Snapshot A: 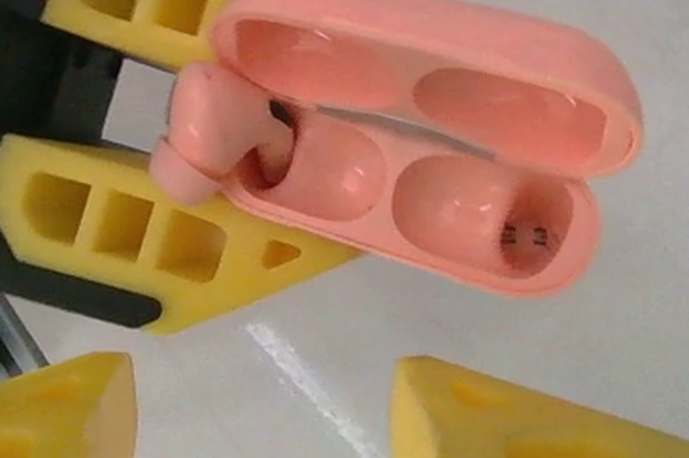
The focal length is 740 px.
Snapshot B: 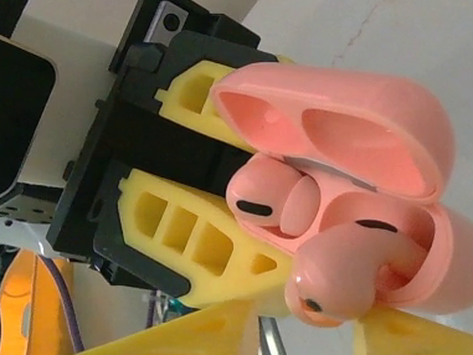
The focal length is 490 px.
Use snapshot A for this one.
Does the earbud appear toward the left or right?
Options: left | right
left
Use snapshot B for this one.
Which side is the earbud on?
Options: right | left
right
